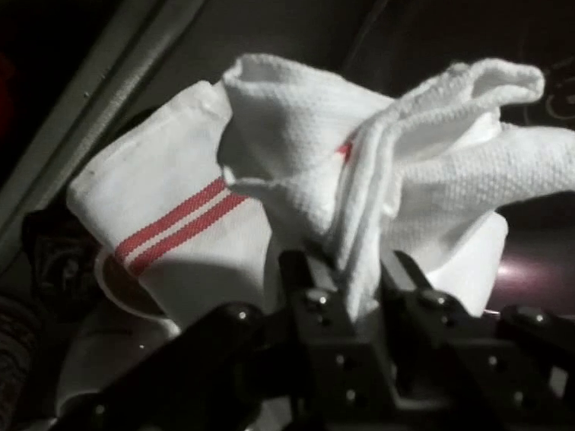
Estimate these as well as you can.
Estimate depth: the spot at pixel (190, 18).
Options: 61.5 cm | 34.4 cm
34.4 cm
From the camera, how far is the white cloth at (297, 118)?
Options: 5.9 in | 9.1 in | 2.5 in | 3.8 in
5.9 in
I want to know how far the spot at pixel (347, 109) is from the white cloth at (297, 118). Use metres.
0.015 m
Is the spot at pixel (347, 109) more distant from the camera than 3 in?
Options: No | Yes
Yes
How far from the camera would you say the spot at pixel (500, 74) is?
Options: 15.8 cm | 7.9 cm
15.8 cm
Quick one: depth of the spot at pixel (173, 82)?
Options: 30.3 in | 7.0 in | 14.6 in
14.6 in
